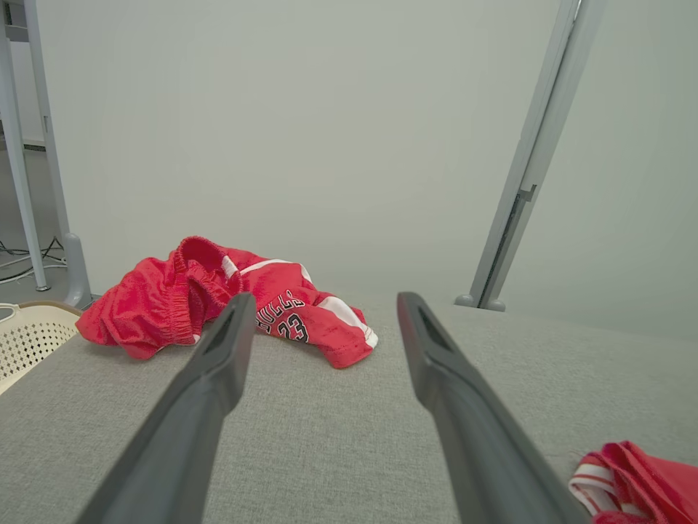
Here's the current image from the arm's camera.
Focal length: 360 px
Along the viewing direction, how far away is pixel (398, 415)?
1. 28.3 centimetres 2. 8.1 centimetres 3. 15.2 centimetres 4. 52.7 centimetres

1

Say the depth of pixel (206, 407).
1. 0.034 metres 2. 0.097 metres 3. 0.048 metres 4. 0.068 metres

4

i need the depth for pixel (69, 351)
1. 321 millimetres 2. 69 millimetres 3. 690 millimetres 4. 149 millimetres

1

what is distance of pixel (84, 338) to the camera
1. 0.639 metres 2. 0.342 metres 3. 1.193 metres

2

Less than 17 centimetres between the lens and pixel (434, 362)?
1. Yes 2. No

1

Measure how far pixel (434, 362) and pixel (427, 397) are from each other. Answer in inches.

0.3 inches

